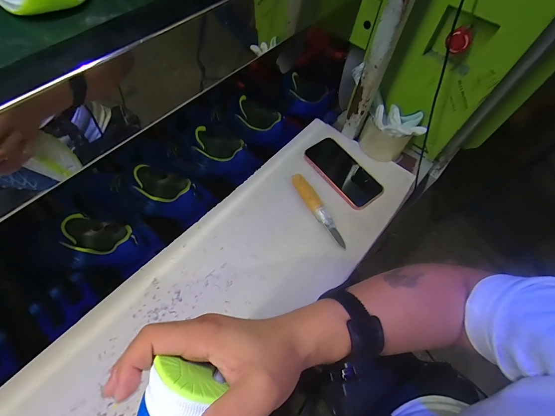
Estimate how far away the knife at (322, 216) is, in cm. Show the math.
Edges: (294, 174), (344, 248)
Physical size across the line of sight ~ 16.5 cm
Size in pixels = sqrt((344 - 294)**2 + (248 - 174)**2) = 89 px
Focal length ~ 280 px
Depth = focal length * physical size / size in pixels = 280 * 16.5 / 89 = 51.9 cm
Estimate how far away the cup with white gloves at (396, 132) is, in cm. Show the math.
Edges: (361, 133), (426, 132)
Physical size across the line of sight ~ 13.5 cm
Size in pixels = sqrt((426 - 361)**2 + (133 - 132)**2) = 65 px
Depth = focal length * physical size / size in pixels = 280 * 13.5 / 65 = 58.2 cm
